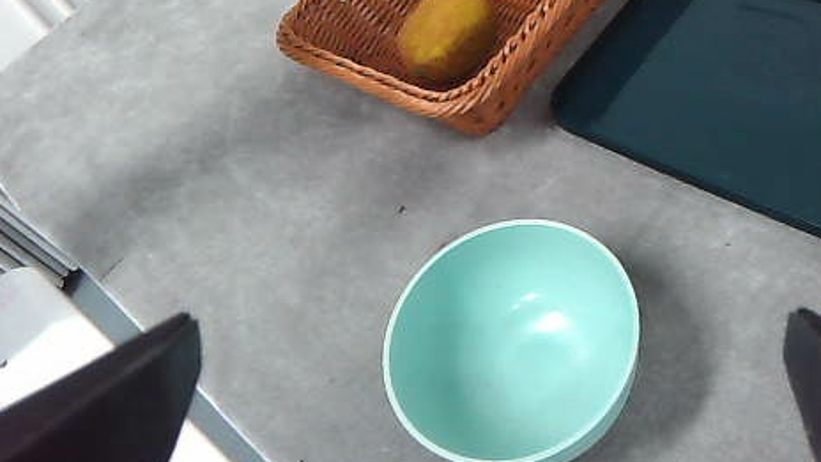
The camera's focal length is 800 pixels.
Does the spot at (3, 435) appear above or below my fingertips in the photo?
below
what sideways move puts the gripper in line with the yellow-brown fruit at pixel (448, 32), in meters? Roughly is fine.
0.03 to the left
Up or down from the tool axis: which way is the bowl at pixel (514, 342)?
down
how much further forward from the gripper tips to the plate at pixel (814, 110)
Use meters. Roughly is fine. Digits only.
0.32
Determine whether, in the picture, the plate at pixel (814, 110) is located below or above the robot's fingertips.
above
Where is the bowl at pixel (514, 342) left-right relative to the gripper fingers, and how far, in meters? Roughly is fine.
0.01 to the right
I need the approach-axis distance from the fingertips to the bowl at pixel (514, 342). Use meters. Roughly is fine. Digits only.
0.24
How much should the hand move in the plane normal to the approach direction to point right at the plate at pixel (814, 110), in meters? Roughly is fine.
0.18 to the right / 0.07 down
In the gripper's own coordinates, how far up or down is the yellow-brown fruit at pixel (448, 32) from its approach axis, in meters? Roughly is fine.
0.05 down
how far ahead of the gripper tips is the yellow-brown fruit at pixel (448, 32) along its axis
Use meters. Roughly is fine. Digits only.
0.40
